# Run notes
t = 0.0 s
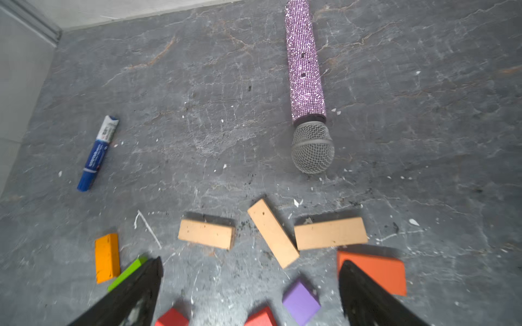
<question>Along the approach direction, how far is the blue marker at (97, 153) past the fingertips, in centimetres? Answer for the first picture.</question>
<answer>22.9</answer>
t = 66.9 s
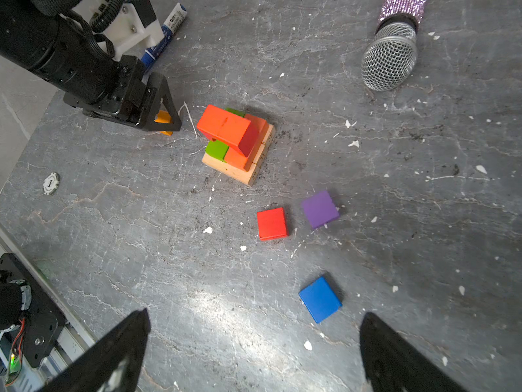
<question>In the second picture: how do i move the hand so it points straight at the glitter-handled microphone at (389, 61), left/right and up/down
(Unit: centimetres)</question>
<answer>right 13.4, then up 10.1</answer>
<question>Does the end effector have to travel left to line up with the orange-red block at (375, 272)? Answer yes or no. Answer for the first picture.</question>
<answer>No</answer>
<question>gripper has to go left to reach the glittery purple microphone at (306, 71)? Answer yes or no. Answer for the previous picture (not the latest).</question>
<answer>No</answer>
